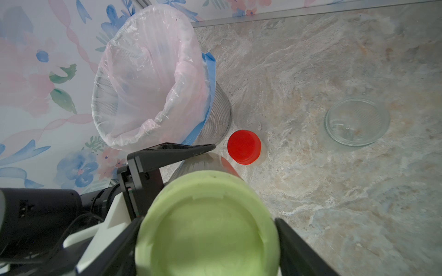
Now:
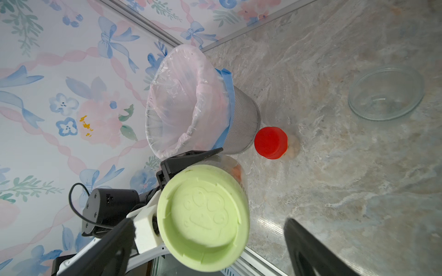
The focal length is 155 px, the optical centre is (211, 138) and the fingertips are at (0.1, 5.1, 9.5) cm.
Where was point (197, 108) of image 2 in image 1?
[174, 91]
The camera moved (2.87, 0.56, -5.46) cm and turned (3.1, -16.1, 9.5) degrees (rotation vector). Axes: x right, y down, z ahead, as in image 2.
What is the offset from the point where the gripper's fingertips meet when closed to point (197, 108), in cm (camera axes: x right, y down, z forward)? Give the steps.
In image 1: (174, 91)
Lens distortion: small
Without the rotation = (174, 91) rotated by (-3.1, 16.1, -9.5) degrees = (212, 104)
Disparity in x = 212 - 197 = 15 px
Pixels from centre = 212 - 211 = 1 px
Depth = (focal length * move right - pixels from centre * move ahead) / disparity = (155 * 2.87 - 1 * (-5.46)) / 15 = (444.85 - (-5.46)) / 15 = 450.31 / 15 = 30.0 cm
Right of the camera ≈ -2.7 cm
Down from the camera ≈ -5.4 cm
From the fingertips = (right, down, depth) - fingertips = (-2.7, -5.4, 30.0) - (0.1, 5.1, 9.5) = (-2.8, -10.5, 20.5) cm
Is that point where the fingertips would close? no
